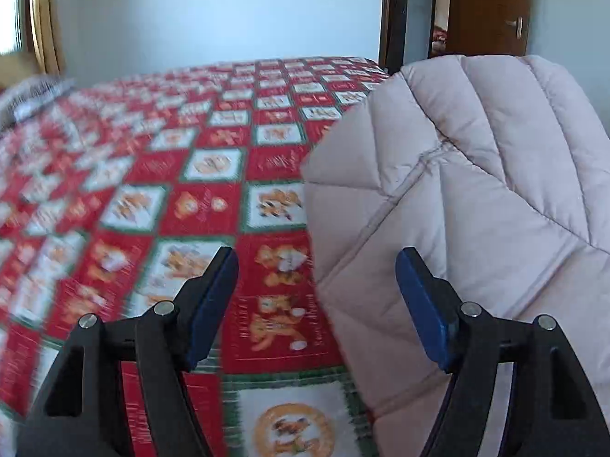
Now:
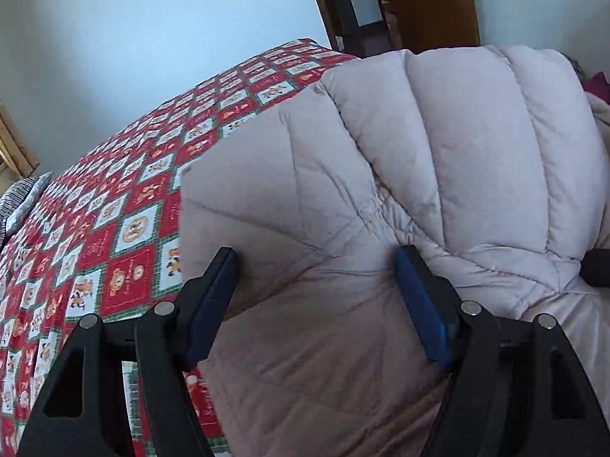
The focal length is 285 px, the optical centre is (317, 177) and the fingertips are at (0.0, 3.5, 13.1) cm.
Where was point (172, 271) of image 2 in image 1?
[265, 213]
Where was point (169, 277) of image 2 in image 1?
[262, 217]
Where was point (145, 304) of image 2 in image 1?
[230, 237]
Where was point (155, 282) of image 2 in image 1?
[243, 218]
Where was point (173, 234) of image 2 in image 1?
[265, 181]
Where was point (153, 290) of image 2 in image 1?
[240, 224]
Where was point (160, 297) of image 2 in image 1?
[250, 231]
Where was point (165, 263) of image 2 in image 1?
[256, 204]
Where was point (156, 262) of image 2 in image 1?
[243, 201]
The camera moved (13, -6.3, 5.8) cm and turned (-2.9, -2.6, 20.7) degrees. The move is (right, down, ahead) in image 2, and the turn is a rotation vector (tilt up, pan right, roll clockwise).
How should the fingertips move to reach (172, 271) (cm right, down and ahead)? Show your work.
Match in image 1: (265, 213)
Lens distortion: too large to triangulate
Estimated depth ≈ 27.2 cm
Right of the camera ≈ -15.9 cm
Down from the camera ≈ 10.3 cm
From the fingertips = (right, down, depth) − fingertips = (-15.9, 10.3, 27.2) − (0.0, 3.5, 13.1) = (-15.9, 6.8, 14.1) cm
If I closed now, would that point be between the fingertips? no
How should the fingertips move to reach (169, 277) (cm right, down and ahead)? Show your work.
Match in image 1: (262, 217)
Lens distortion: too large to triangulate
Estimated depth ≈ 26.5 cm
Right of the camera ≈ -16.0 cm
Down from the camera ≈ 10.8 cm
From the fingertips = (right, down, depth) − fingertips = (-16.0, 10.8, 26.5) − (0.0, 3.5, 13.1) = (-16.0, 7.3, 13.4) cm
If I closed now, would that point be between the fingertips? no
